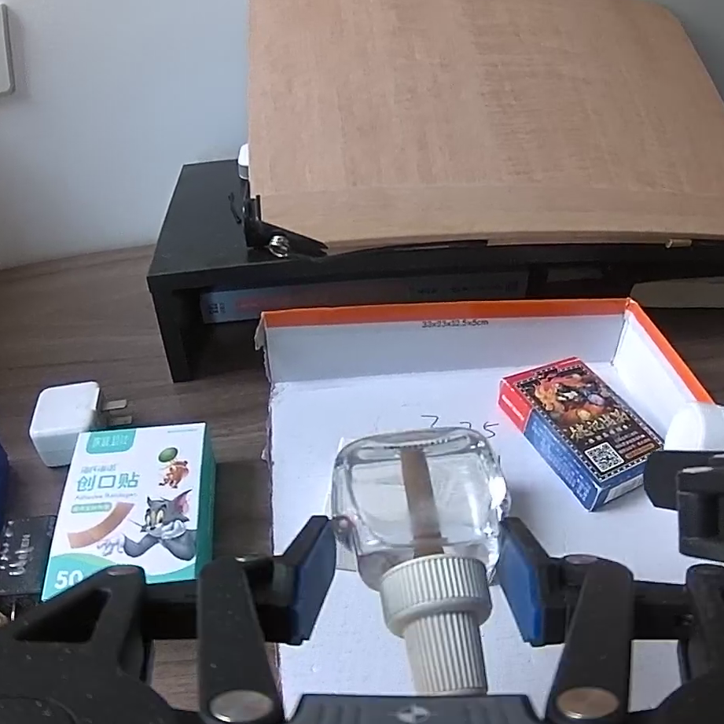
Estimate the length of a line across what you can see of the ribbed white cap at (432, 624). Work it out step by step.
Real size ≈ 2.1 cm
Edge pixels: (387, 625), (481, 624)
Size in pixels = √((481 − 387)² + (625 − 624)²) = 94 px
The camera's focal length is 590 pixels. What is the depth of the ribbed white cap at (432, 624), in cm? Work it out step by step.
Distance from the camera = focal length × real size / size in pixels = 590 × 2.1 / 94 = 13.2 cm
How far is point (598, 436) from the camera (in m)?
0.295
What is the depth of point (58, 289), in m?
0.419
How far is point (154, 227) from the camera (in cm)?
47.9
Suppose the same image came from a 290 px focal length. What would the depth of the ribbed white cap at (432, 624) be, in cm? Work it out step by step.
Distance from the camera = focal length × real size / size in pixels = 290 × 2.1 / 94 = 6.5 cm
